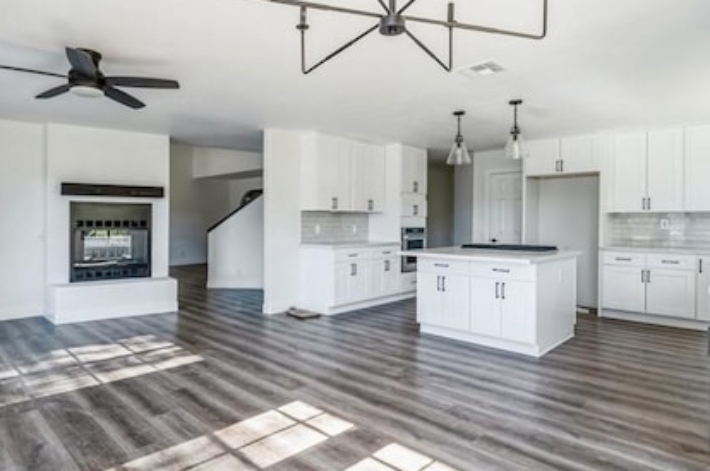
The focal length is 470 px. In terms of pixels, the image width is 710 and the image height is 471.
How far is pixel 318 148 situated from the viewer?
249 inches

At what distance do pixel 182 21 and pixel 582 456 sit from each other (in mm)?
3351

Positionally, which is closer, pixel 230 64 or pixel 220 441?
pixel 220 441

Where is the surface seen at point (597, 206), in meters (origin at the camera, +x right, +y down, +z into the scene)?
(3.34, -0.42, 6.88)

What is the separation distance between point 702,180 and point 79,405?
689 cm

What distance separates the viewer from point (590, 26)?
117 inches

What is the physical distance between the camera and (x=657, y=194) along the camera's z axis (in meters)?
6.23

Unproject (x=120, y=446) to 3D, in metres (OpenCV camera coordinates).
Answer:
(-1.32, 1.18, 2.54)

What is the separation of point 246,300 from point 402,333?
296 centimetres

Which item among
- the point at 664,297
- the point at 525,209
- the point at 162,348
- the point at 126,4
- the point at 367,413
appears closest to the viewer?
the point at 126,4

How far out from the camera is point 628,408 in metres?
3.33

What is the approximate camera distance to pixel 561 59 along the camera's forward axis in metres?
3.56

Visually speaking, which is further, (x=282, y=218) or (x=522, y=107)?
(x=282, y=218)

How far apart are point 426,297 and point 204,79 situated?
10.2 feet

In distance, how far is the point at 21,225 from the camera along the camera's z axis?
214 inches

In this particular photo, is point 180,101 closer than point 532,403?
No

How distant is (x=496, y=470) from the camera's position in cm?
246

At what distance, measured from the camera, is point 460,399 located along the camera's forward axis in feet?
11.0

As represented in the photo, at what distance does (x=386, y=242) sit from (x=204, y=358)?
3.66m

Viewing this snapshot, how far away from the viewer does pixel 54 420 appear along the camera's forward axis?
2792 mm

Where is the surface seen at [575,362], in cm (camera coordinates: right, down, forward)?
(190, 111, 435)

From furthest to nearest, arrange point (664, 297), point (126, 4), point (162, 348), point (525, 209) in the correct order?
point (525, 209) > point (664, 297) > point (162, 348) > point (126, 4)

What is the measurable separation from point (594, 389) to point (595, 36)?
8.15 ft
